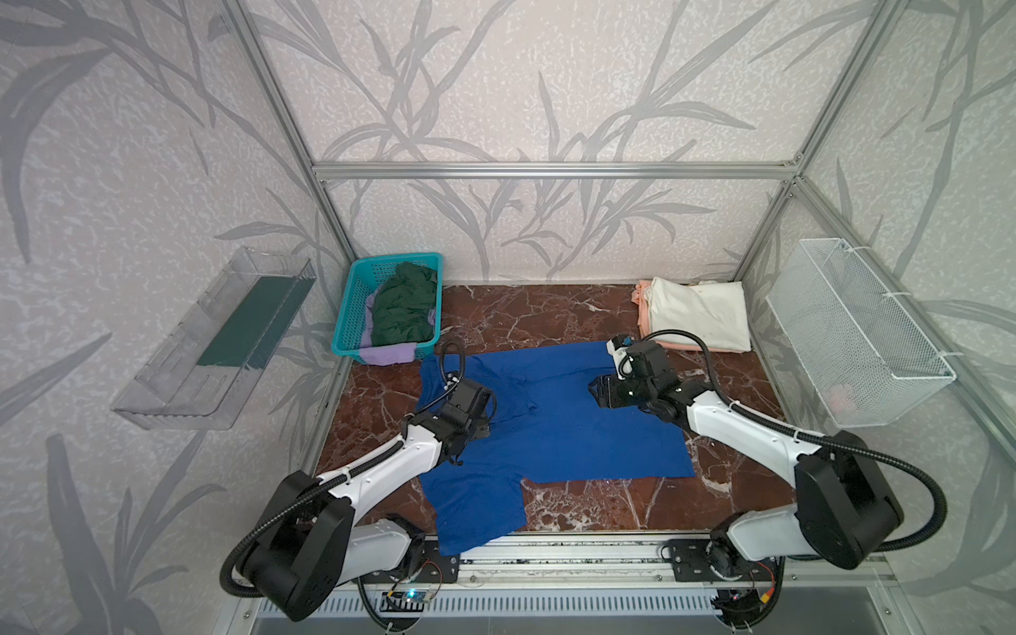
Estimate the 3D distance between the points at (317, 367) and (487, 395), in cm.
57.7
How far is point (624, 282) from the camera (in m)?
1.25
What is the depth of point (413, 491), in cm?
84.1
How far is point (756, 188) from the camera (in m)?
1.04
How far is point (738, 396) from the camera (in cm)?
99.3
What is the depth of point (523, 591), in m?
0.73
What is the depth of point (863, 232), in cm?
81.3
